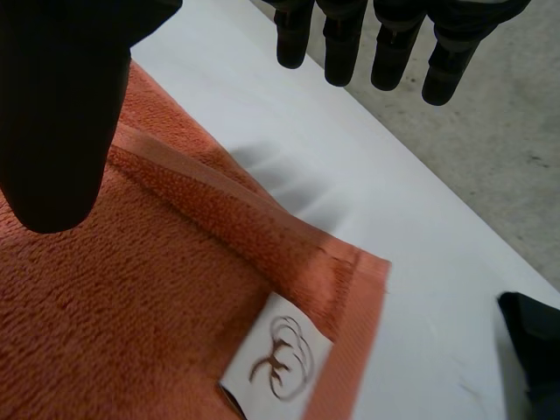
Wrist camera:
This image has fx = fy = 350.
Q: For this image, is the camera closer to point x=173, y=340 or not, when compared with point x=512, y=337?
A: yep
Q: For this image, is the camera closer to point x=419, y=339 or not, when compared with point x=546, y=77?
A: yep
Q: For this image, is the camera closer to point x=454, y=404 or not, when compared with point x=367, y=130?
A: yep
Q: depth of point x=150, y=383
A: 11.3 centimeters
